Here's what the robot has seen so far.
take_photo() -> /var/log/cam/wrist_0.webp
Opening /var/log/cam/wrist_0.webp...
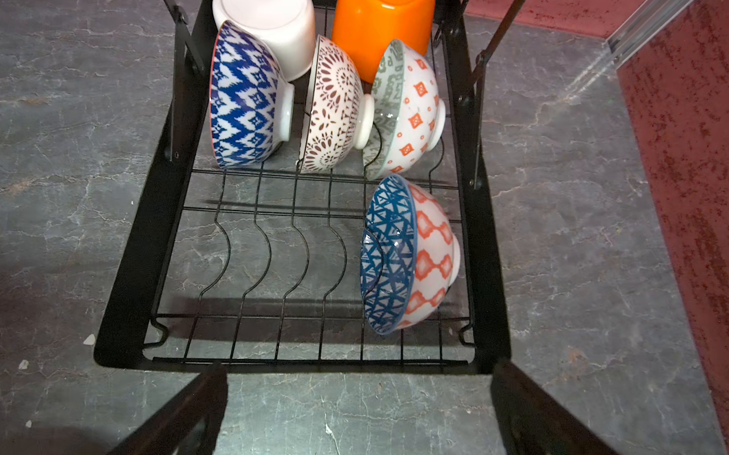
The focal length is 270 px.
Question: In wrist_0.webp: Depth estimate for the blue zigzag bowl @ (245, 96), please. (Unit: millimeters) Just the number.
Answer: 202

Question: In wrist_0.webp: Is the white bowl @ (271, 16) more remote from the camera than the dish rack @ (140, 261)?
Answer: Yes.

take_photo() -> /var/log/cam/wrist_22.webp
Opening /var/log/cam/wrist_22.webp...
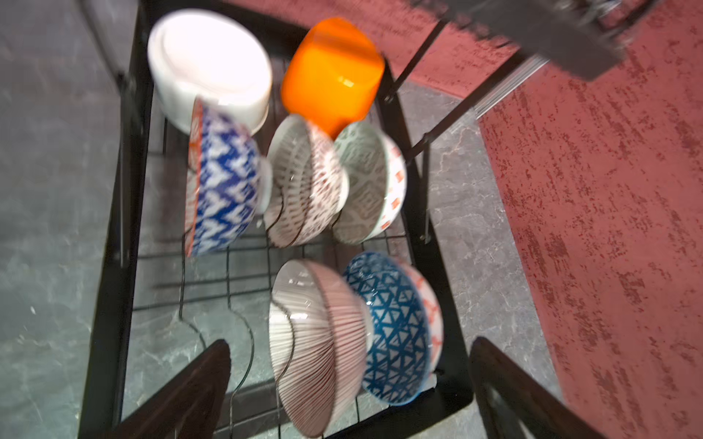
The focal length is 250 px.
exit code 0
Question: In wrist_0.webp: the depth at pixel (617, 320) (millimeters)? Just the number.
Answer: 303

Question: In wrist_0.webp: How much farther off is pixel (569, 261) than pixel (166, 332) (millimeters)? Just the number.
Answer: 79

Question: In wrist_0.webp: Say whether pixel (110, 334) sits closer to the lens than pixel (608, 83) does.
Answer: Yes.

